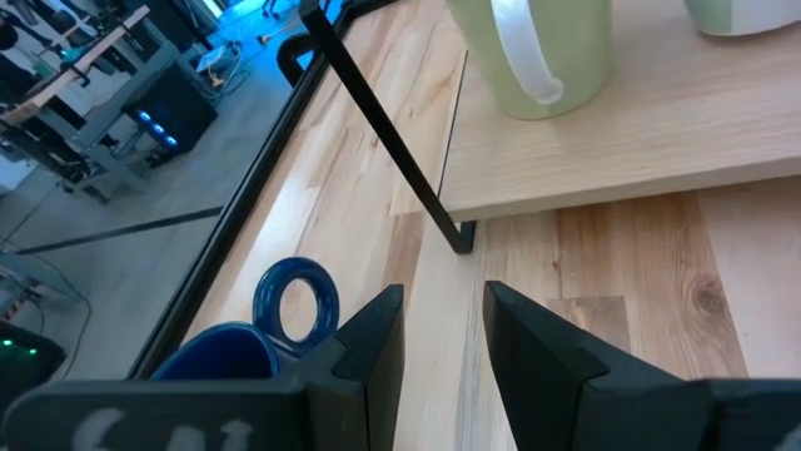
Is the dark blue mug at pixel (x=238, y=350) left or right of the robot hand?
left
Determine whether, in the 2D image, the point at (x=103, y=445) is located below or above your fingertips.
below
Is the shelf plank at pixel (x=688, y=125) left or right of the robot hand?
right
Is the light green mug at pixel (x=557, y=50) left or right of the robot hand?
right
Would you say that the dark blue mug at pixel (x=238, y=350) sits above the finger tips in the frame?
nope
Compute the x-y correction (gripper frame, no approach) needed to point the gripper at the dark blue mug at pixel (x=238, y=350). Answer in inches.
4 in to the left and 3 in down
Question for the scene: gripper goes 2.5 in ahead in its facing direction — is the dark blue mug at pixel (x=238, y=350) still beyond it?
yep
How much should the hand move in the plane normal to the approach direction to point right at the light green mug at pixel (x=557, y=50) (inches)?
3 in to the right and 3 in up
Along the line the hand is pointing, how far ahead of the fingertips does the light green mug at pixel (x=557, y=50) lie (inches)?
6 in
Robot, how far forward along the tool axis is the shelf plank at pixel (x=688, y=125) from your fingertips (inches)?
5 in
